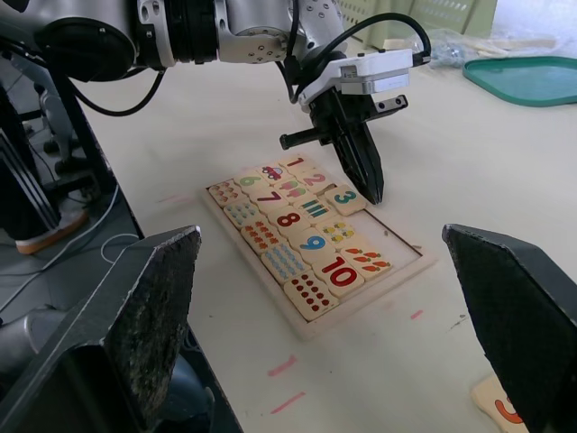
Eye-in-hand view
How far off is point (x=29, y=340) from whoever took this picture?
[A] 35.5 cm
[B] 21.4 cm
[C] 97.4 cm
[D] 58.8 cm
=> [A] 35.5 cm
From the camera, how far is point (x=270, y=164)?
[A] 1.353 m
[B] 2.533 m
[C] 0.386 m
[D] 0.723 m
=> [C] 0.386 m
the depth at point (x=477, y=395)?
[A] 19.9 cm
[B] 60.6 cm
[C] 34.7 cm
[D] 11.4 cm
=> [A] 19.9 cm
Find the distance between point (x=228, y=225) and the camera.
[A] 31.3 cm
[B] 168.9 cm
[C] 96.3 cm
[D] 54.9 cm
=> [A] 31.3 cm
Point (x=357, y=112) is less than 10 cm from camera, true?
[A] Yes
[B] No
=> [B] No
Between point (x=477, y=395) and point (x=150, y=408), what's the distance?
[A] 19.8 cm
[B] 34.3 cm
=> [A] 19.8 cm
